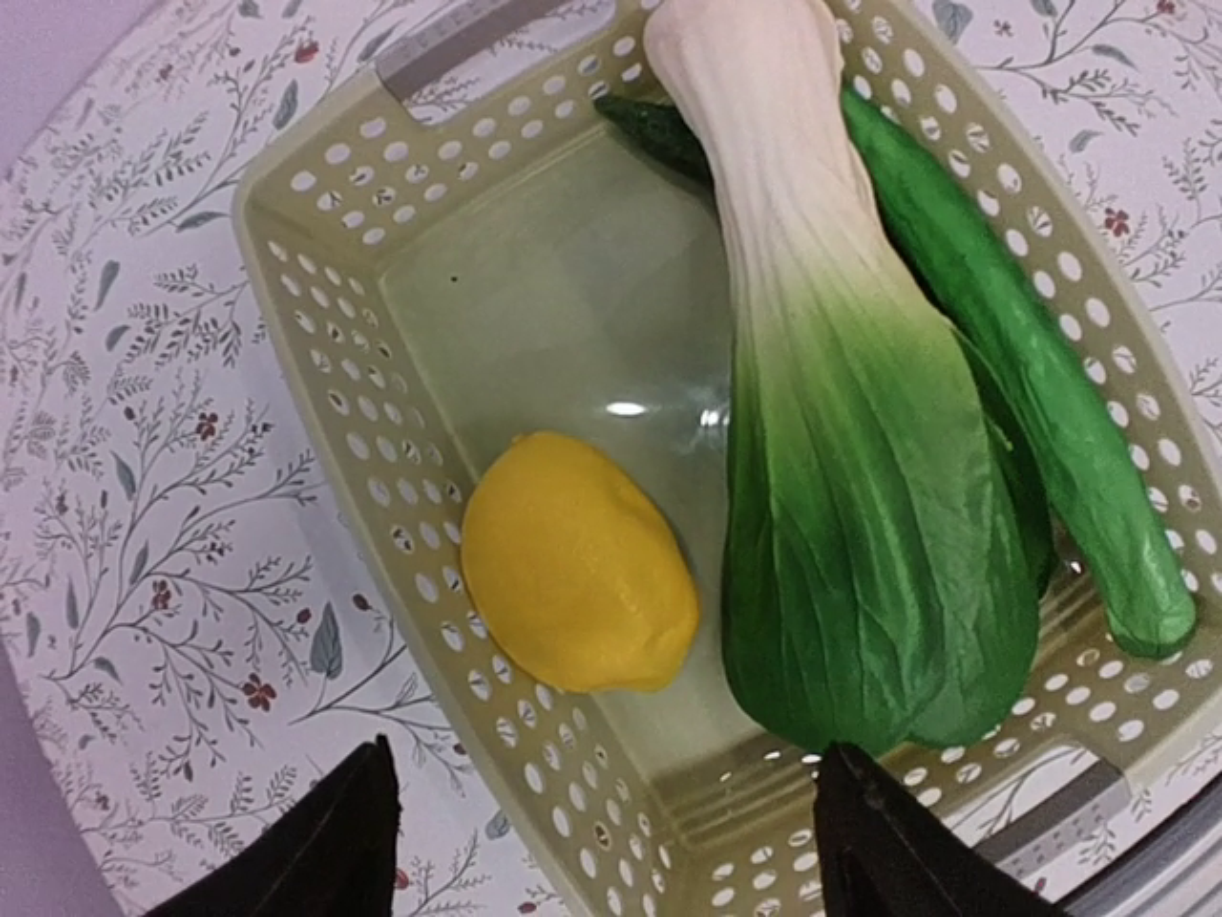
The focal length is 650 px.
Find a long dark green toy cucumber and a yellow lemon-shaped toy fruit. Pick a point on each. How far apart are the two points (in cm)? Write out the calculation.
Long dark green toy cucumber: pixel (1012, 325), depth ≈ 15.9 cm
Yellow lemon-shaped toy fruit: pixel (573, 564), depth ≈ 17.4 cm
Difference across the image ≈ 14.2 cm
Depth difference = 17.4 − 15.9 = 1.5 cm
Distance = √(difference across the image² + depth difference²) = √(14.2² + 1.5²) = 14.3 cm
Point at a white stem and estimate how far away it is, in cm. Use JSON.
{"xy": [768, 125], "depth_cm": 15.4}
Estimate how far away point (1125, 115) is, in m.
0.202
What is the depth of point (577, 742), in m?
0.193
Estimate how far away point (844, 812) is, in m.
0.080
